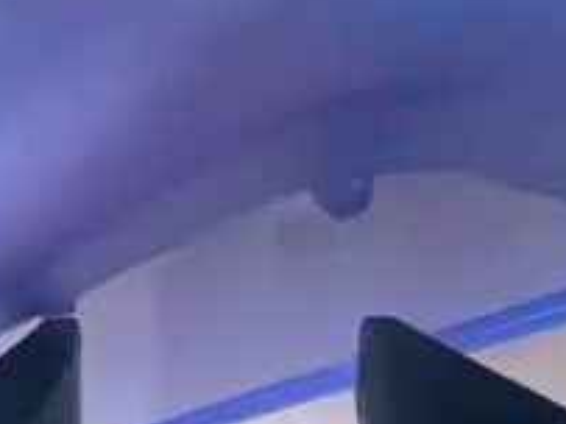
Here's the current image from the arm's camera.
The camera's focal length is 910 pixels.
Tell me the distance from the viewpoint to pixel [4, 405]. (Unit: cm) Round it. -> I'd estimate 8 cm.
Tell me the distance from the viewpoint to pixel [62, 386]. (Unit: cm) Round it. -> I'd estimate 8 cm.
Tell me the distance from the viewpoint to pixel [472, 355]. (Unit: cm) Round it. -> I'd estimate 23 cm.
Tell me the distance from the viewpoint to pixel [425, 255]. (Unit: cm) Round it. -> I'd estimate 23 cm.
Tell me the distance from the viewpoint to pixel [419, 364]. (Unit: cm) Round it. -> I'd estimate 9 cm.
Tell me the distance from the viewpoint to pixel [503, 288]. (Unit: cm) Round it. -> I'd estimate 22 cm.
